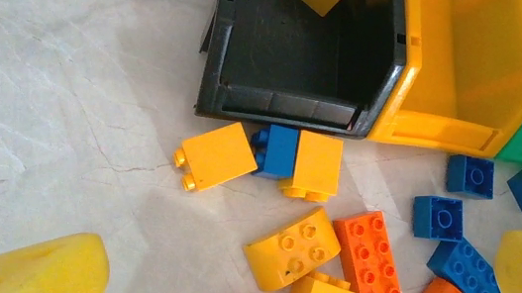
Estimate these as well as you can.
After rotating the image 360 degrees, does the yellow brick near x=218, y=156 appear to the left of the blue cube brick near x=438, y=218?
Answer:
yes
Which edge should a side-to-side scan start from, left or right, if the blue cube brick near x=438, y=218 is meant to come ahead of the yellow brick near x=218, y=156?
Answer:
right
